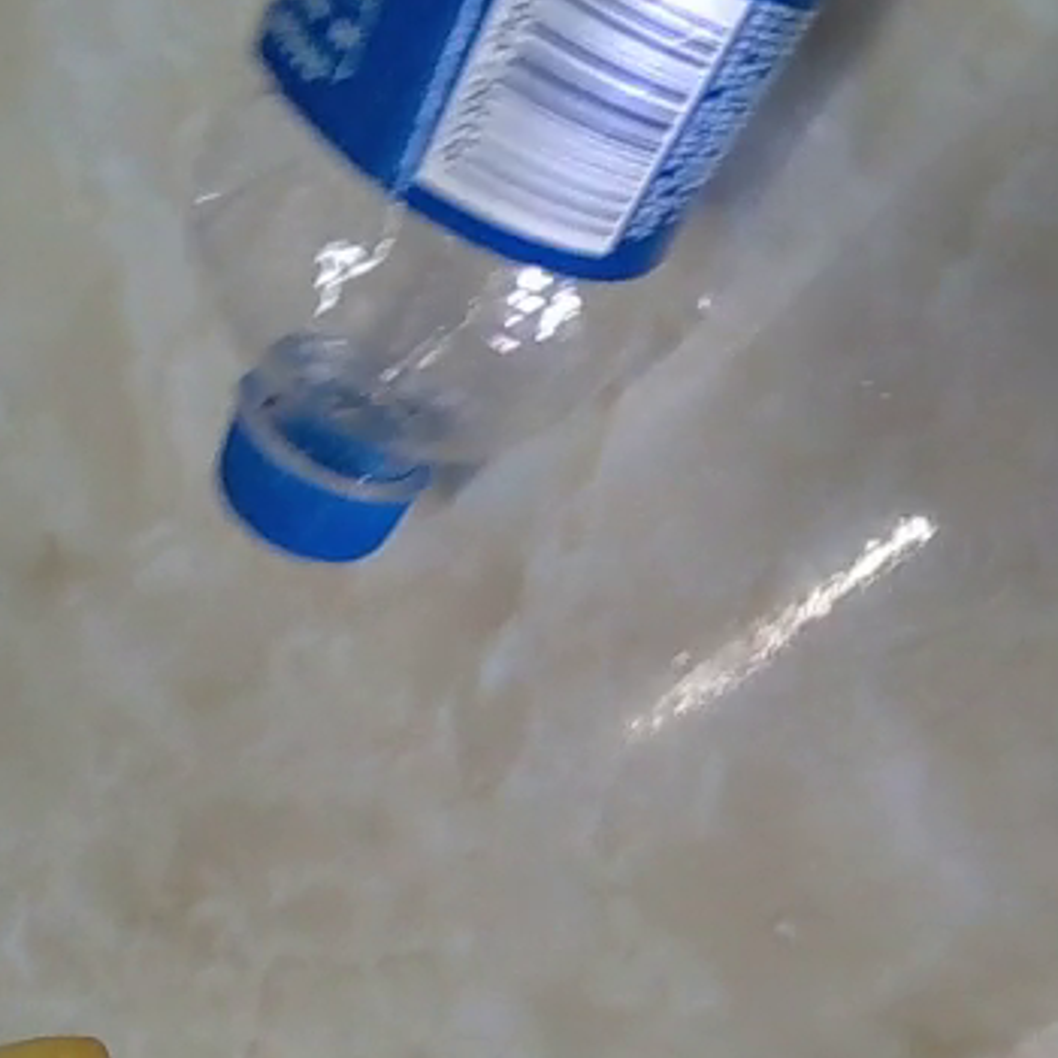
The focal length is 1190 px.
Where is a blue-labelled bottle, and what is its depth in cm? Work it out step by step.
Position in the image: (494, 119)
Endpoints: (261, 43), (651, 268)
Size in the image = √((651 - 261)² + (268 - 43)²) = 450 px
True size ≈ 5.0 cm
Depth = focal length × true size / size in the image = 1190 × 5.0 / 450 = 13.2 cm
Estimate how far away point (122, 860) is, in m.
0.287
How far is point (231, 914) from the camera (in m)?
0.276
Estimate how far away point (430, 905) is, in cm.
24.7
